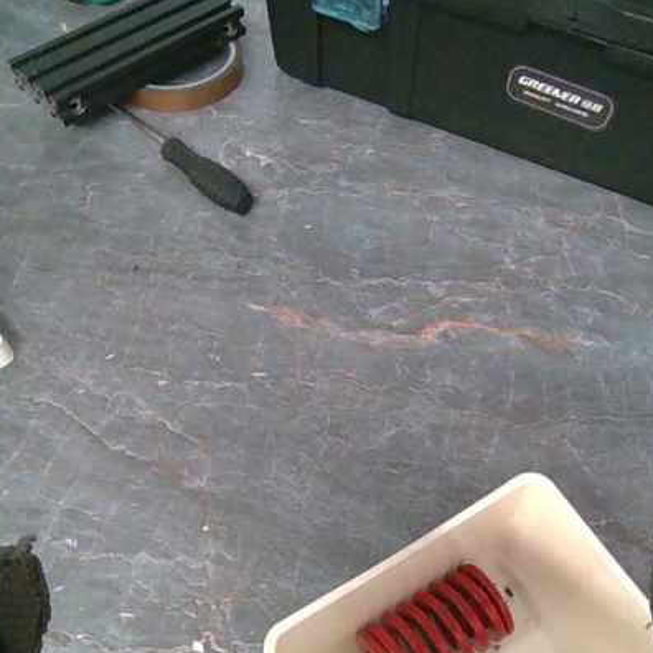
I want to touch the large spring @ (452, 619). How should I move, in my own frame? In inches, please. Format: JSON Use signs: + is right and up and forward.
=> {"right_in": 1.7, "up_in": -4.5, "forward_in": 3.5}
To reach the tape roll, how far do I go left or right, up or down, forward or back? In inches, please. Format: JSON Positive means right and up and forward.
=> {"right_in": -3.7, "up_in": 1.3, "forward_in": 15.0}
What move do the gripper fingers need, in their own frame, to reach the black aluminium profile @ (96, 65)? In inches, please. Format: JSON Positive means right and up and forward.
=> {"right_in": -6.0, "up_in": 2.1, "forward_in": 14.4}
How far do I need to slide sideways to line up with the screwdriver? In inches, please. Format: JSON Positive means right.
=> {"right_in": -3.0}
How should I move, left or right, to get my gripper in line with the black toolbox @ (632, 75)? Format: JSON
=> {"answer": "right"}
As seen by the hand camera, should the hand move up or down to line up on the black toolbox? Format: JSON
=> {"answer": "up"}
